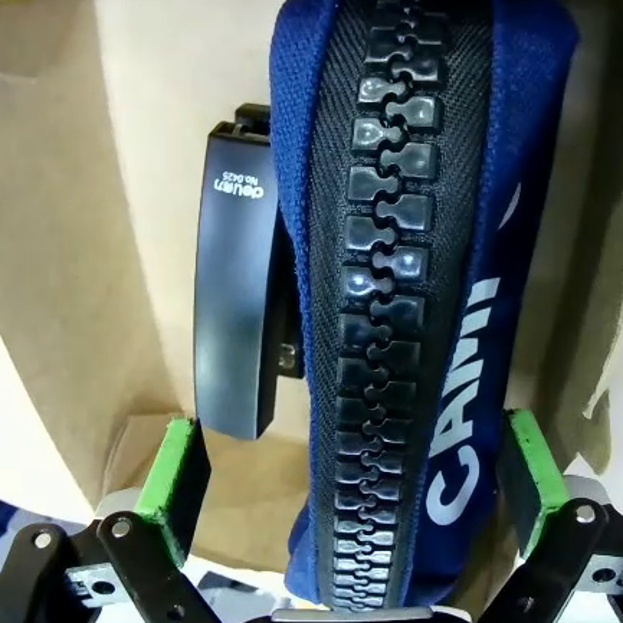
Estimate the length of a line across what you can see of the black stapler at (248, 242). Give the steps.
Actual span ≈ 12.2 cm
Edge pixels: (248, 104), (248, 439)
Span in pixels = 439 - 104 = 335 px
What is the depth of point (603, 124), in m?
0.135
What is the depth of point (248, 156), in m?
0.149
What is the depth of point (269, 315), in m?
0.173
